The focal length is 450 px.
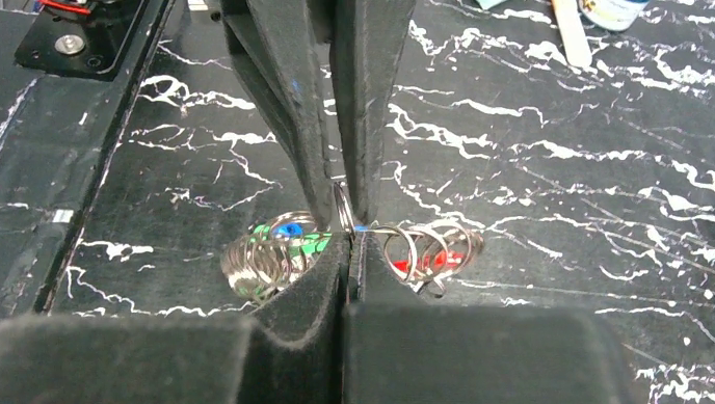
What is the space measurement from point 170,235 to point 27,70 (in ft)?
0.589

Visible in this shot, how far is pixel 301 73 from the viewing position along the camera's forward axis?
0.418ft

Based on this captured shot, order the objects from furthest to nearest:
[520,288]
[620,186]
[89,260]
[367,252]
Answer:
1. [620,186]
2. [520,288]
3. [89,260]
4. [367,252]

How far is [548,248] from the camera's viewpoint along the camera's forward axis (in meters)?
0.330

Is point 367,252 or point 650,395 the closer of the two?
point 650,395

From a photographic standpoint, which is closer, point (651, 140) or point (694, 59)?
point (651, 140)

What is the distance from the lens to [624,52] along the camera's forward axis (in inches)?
18.10

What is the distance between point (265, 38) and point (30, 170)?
266 millimetres

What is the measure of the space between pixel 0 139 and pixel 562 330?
38.0 cm

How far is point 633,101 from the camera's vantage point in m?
0.424

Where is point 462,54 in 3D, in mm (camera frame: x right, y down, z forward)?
(101, -140, 420)

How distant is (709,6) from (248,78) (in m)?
0.632

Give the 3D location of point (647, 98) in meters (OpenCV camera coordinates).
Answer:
(0.289, -0.103, 0.430)

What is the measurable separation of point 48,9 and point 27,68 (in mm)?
60

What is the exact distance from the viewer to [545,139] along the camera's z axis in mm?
383

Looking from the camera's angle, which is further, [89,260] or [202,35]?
[202,35]

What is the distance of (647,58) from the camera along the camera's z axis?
46.0cm

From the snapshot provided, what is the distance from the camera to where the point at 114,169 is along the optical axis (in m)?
0.313

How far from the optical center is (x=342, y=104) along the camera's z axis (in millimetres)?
151

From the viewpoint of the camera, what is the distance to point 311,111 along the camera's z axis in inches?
5.20

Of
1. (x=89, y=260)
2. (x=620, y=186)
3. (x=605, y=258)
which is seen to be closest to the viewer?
(x=89, y=260)

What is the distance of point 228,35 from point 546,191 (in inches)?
11.05

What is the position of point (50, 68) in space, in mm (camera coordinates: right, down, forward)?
(-229, -100, 340)
